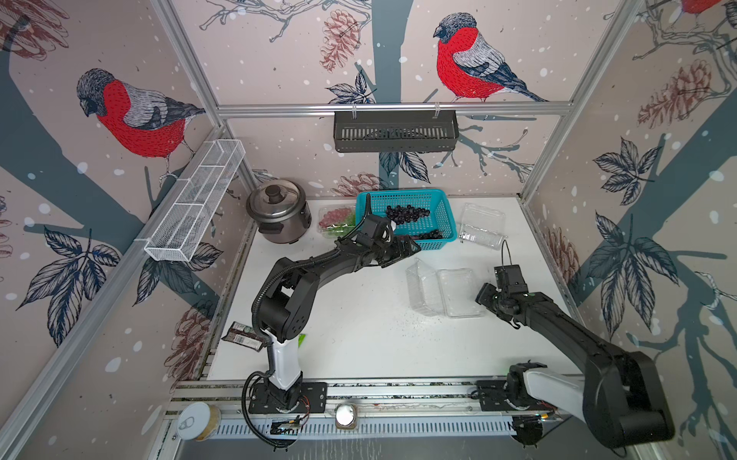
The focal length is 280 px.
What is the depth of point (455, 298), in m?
0.931
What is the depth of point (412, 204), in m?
1.153
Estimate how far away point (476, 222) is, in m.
1.151
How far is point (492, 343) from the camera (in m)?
0.822
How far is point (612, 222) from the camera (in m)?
0.769
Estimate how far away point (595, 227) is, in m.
0.830
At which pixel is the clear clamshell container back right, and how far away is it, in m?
(483, 226), 1.134 m
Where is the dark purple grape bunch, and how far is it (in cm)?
(399, 215), 112.9 cm
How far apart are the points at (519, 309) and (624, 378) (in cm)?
20.9
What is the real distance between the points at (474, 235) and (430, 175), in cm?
34.9
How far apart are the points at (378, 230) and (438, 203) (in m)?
0.447
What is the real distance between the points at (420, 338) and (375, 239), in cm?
35.1
